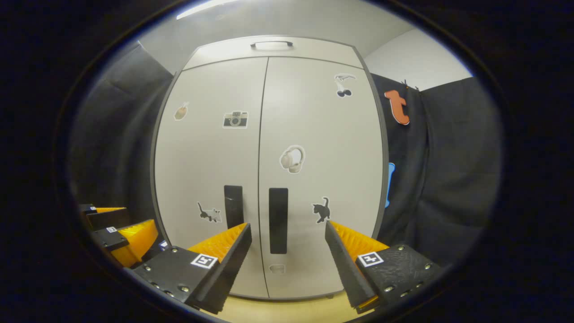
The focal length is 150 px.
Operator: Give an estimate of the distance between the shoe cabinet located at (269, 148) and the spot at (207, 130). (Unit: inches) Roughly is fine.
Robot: About 5 inches
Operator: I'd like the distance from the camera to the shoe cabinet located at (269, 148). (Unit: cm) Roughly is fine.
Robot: About 25 centimetres
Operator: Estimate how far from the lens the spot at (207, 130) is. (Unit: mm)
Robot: About 241 millimetres
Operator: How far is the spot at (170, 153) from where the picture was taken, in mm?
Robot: About 236 millimetres
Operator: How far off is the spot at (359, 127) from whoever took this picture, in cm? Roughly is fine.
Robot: About 26 centimetres
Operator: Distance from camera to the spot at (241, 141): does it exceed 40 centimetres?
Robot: No
